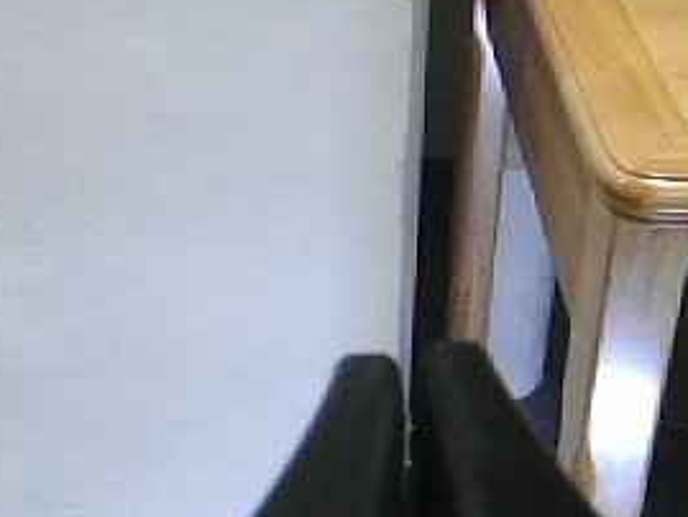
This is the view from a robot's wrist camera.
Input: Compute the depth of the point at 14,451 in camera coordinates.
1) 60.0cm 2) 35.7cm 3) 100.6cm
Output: 3
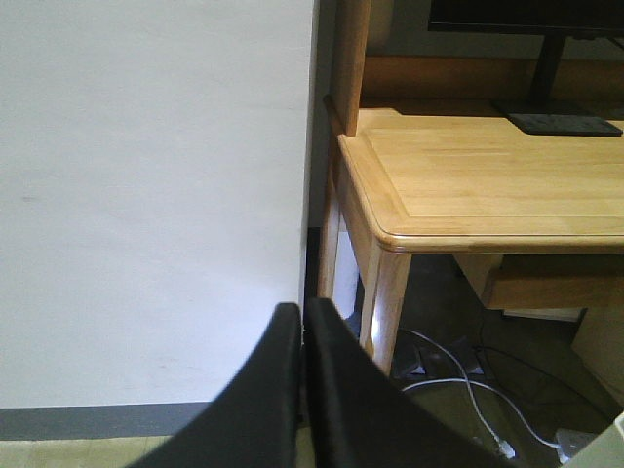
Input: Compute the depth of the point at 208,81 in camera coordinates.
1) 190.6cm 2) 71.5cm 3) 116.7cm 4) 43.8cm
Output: 2
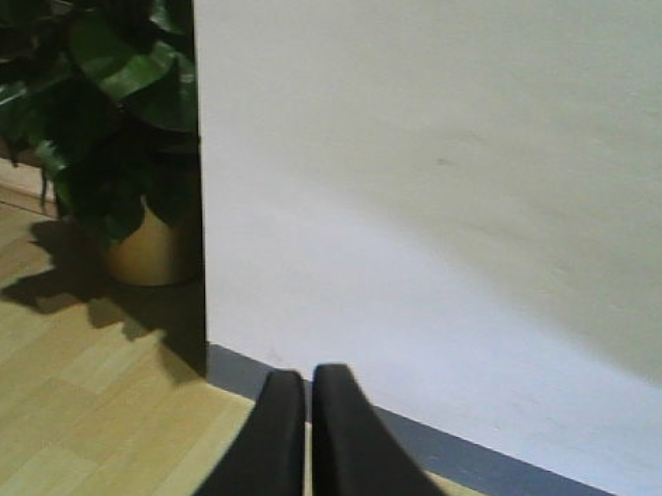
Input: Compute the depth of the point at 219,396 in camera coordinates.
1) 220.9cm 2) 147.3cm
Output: 2
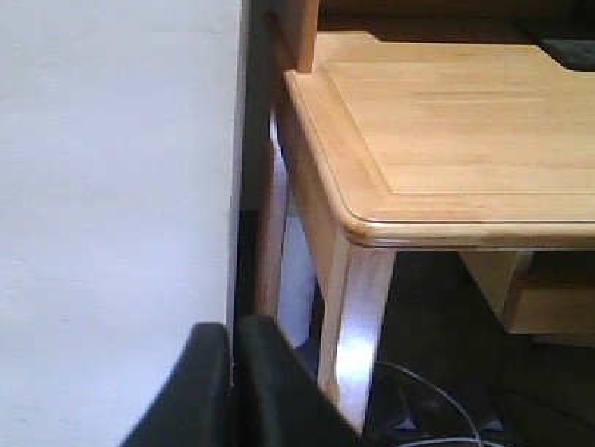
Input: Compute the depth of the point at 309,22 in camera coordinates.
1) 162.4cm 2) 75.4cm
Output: 2
